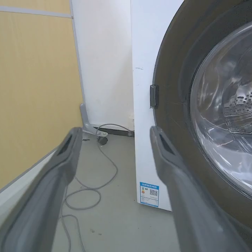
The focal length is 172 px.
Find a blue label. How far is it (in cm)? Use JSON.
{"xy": [148, 194], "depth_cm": 62.8}
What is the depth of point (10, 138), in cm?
74.6
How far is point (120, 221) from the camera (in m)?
0.65
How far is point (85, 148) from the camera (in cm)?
112.7
